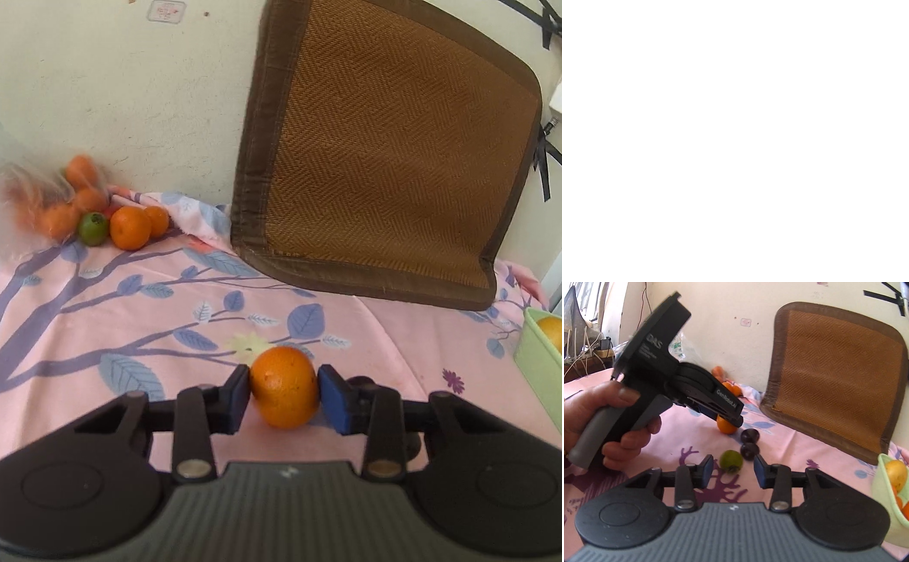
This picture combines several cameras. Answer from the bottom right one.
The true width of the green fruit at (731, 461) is 1.1 inches.
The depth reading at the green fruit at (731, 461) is 6.8 inches.
